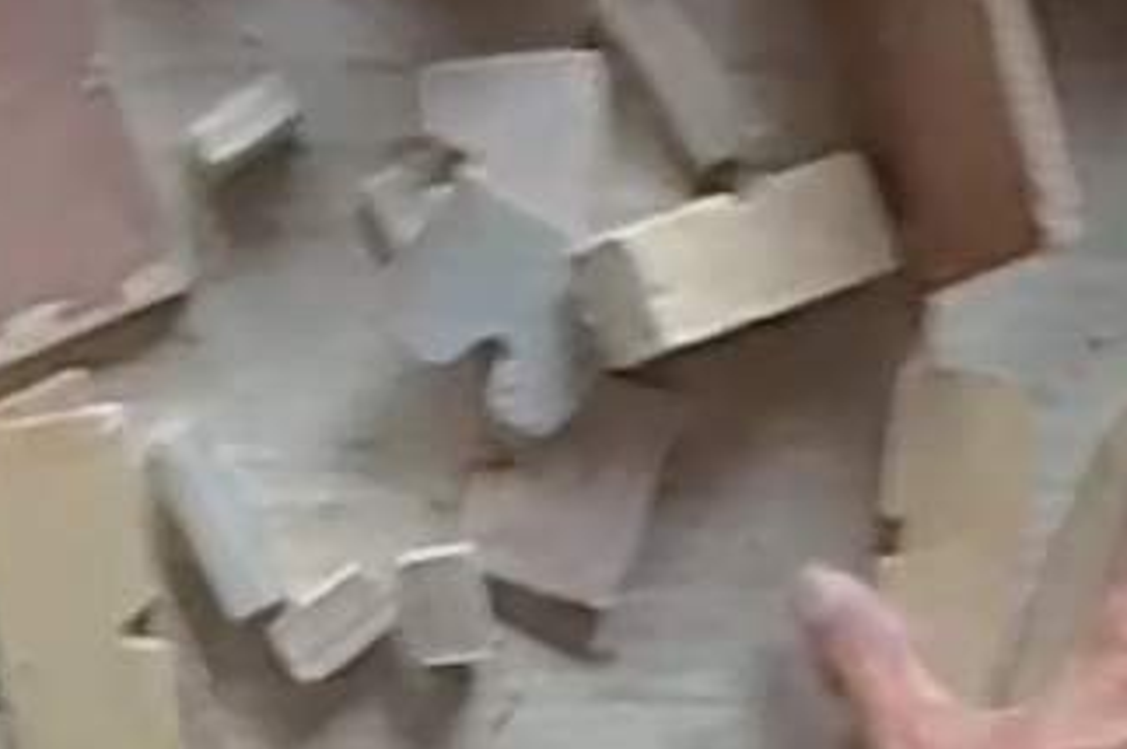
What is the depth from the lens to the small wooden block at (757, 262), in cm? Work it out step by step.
Edges: (580, 314), (886, 208)
Physical size parallel to the image plane ≈ 7.9 cm
Size in pixels = √((886 - 580)² + (314 - 208)²) = 324 px
Focal length ≈ 2300 px
Distance = focal length · physical size / size in pixels = 2300 · 7.9 / 324 = 56.1 cm
